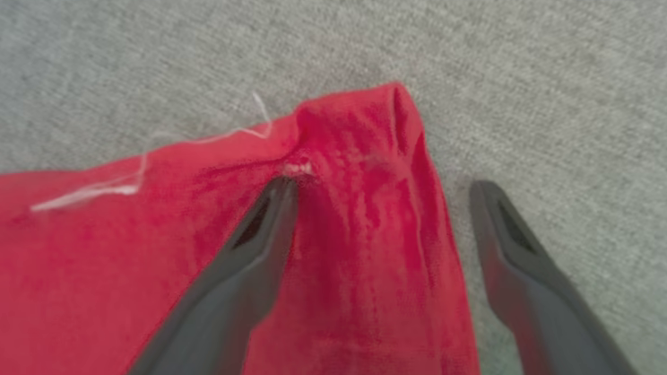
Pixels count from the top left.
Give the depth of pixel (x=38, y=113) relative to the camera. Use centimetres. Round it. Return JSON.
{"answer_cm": 11}
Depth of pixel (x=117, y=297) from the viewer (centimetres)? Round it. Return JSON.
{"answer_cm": 11}
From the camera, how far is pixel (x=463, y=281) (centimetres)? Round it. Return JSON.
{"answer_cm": 10}
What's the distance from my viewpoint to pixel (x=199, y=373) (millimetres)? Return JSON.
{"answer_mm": 65}
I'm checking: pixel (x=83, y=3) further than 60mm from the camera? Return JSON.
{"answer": true}
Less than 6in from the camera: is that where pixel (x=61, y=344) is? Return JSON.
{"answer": true}
